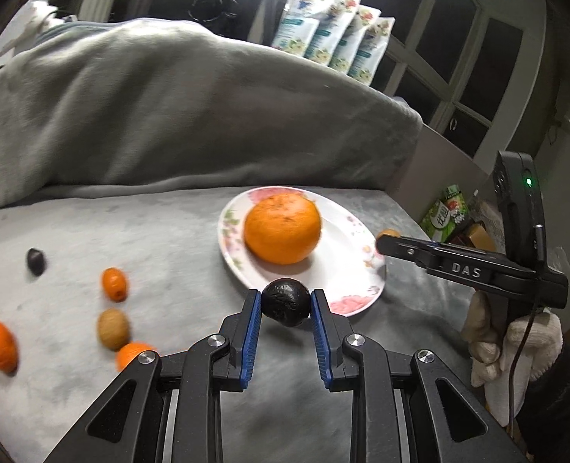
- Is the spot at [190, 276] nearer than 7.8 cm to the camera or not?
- no
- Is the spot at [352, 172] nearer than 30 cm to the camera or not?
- no
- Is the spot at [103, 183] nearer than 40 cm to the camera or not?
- yes
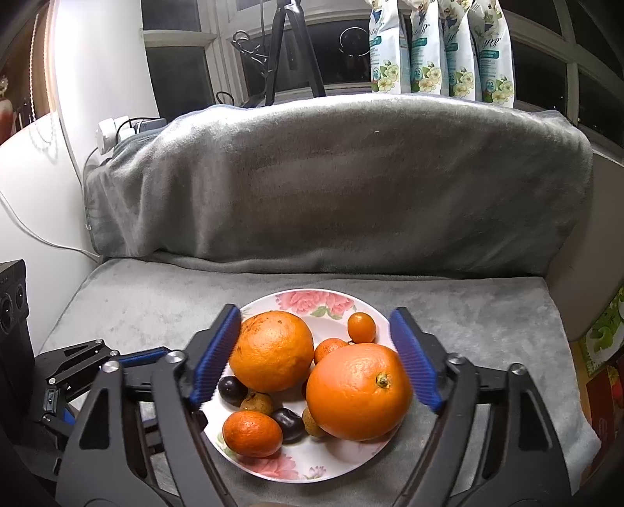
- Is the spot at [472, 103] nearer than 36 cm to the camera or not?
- yes
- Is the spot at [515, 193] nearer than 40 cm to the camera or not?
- yes
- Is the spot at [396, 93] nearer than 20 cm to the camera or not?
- no
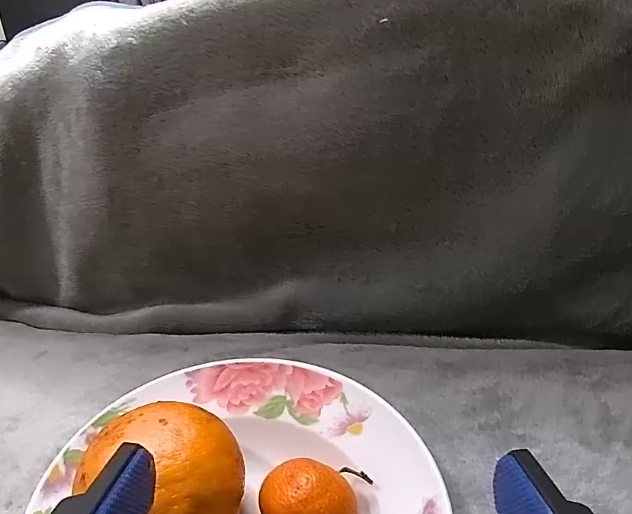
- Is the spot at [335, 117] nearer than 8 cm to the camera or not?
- no
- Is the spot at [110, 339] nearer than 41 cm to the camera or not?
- yes
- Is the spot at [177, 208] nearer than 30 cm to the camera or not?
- yes
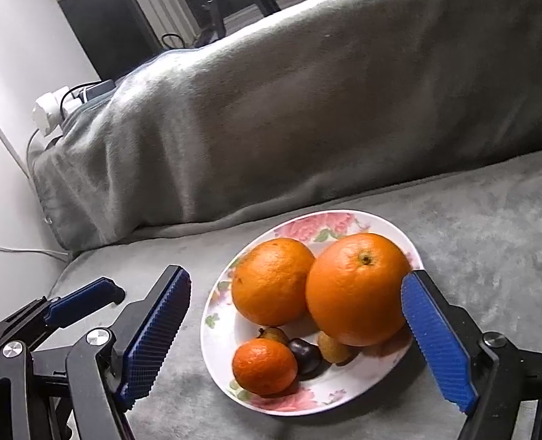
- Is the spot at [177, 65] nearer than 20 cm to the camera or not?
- no
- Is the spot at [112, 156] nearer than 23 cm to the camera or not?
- no
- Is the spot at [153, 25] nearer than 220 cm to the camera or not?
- yes
